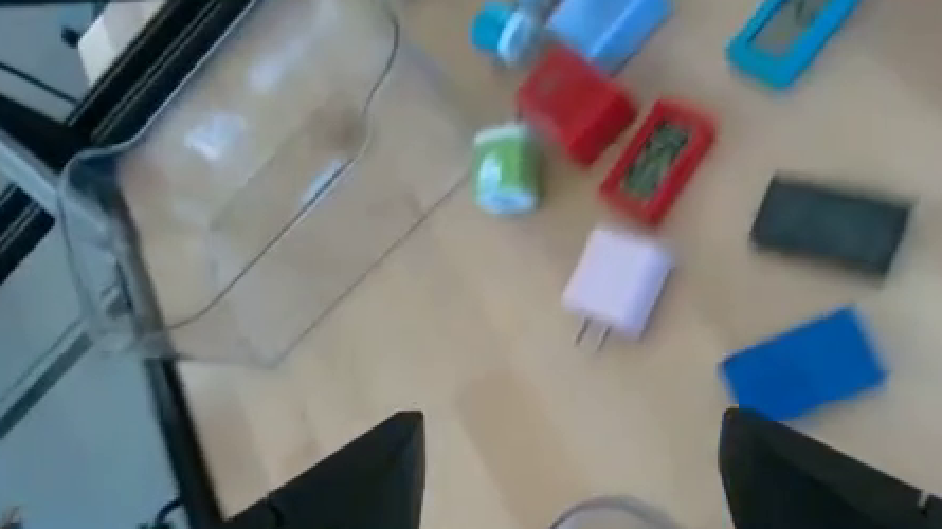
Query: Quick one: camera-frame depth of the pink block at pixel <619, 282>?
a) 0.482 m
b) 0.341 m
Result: b
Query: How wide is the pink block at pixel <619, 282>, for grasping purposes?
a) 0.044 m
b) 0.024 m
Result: a
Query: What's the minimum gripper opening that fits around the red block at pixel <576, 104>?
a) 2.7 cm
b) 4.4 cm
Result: b
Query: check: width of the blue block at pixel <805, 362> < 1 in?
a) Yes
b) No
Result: b
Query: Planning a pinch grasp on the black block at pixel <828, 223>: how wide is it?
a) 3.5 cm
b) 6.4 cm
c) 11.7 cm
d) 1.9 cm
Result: a
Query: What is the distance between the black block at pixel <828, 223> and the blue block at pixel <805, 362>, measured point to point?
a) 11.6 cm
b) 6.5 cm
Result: b
